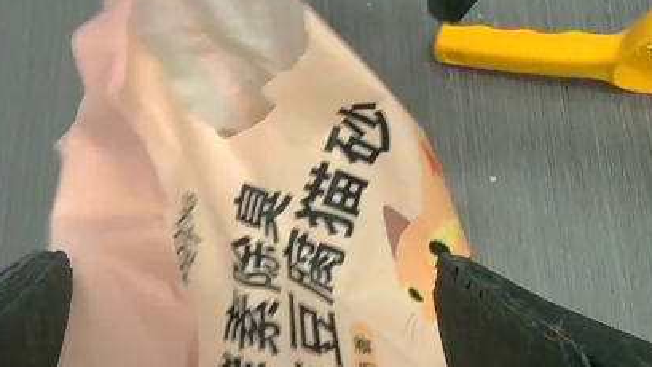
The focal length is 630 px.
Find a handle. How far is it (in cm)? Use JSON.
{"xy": [522, 51], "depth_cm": 40.1}
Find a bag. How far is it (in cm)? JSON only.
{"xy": [255, 220], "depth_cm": 25.2}
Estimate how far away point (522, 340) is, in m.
0.101
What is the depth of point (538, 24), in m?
0.434
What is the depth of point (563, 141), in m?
0.407
